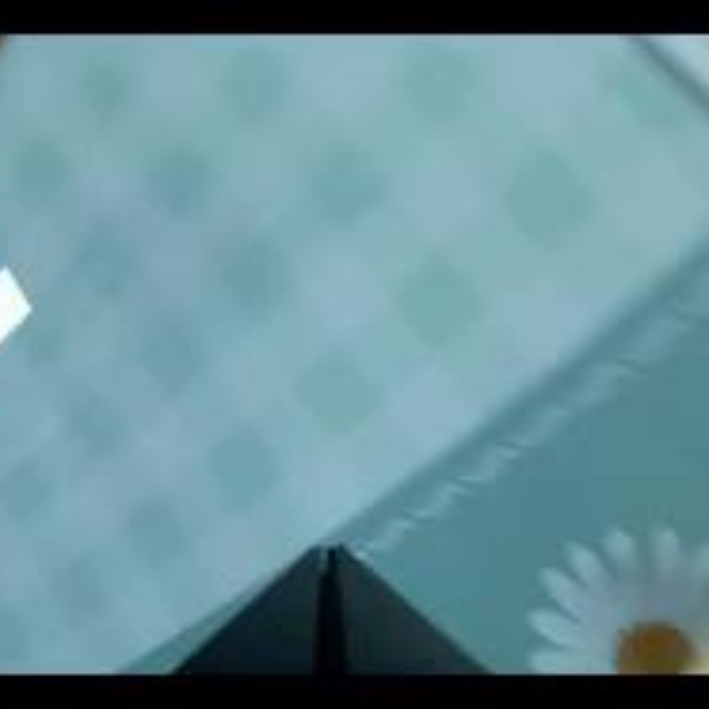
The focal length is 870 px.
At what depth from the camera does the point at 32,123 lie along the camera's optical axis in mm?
585

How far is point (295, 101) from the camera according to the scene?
0.51 meters

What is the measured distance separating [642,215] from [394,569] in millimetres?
227

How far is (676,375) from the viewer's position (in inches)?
17.12

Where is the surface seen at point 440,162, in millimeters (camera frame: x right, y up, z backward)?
(46, 103, -479)

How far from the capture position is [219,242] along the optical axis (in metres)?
0.53

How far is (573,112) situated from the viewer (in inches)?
17.89

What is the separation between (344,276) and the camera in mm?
499

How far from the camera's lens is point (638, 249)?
44.3 centimetres

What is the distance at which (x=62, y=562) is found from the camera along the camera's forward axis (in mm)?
569

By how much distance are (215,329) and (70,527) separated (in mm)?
171

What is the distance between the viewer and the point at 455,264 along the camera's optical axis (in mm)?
476

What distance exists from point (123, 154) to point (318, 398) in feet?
0.67

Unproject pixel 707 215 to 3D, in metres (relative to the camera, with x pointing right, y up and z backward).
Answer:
(0.169, 0.066, -0.432)

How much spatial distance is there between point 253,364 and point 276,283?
5.0 cm

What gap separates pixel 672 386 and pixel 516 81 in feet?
0.57

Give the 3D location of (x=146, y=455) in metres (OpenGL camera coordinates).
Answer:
(-0.132, -0.064, -0.548)

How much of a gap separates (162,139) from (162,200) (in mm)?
37
